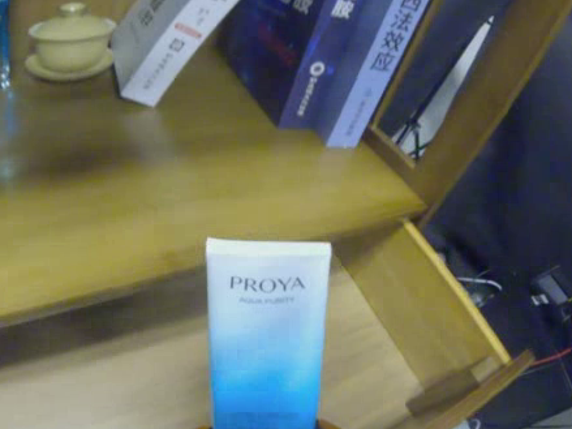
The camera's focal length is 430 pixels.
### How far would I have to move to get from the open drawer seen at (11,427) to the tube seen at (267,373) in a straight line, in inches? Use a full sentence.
The tube seen at (267,373) lies at a distance from the open drawer seen at (11,427) of about 9.7 inches.

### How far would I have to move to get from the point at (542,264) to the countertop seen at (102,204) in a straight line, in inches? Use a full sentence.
The countertop seen at (102,204) lies at a distance from the point at (542,264) of about 38.5 inches.

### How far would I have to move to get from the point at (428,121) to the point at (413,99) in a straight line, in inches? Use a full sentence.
The point at (413,99) lies at a distance from the point at (428,121) of about 6.9 inches.

